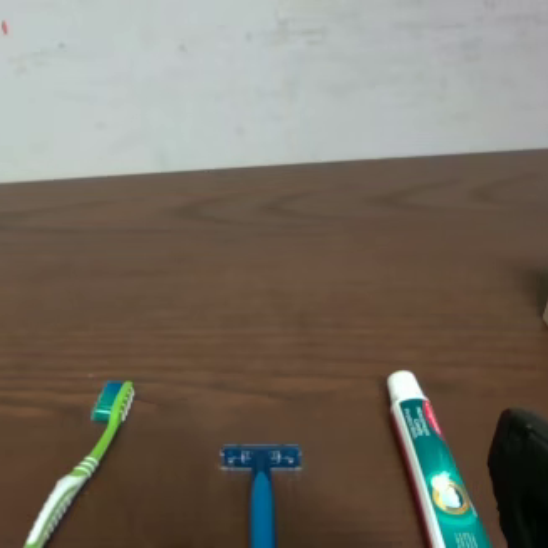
Question: If you're looking at the blue razor at (260, 458) in the image and want to look at the toothbrush at (116, 398) next, which way do you shift your gaze, left or right?
Answer: left

Question: Splitting the image with a vertical line between the blue razor at (260, 458) and the toothbrush at (116, 398), is the toothbrush at (116, 398) in the left or right part?
Answer: left

